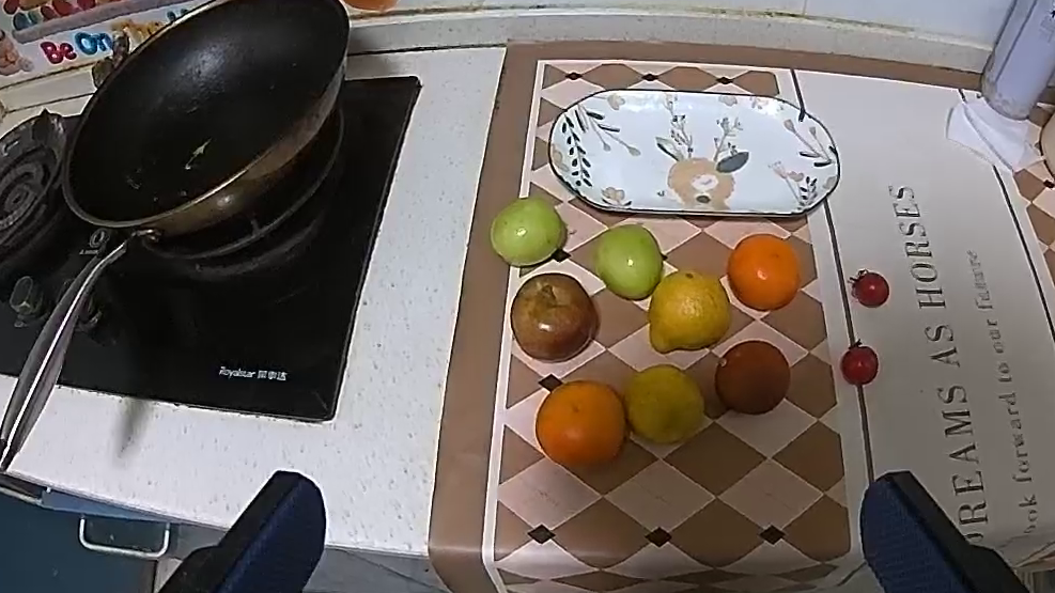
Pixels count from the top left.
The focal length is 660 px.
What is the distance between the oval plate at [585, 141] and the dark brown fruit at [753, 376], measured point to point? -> Somewhere around 29.5 centimetres.
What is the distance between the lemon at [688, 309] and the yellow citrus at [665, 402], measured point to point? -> Somewhere around 7.7 centimetres.
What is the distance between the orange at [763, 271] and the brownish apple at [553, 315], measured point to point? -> Somewhere around 17.2 centimetres.
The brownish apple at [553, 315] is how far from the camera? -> Somewhere near 48.4 centimetres.
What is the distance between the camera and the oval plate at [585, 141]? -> It's roughly 63.4 centimetres from the lens.
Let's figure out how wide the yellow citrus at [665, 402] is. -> Something like 5.4 centimetres.
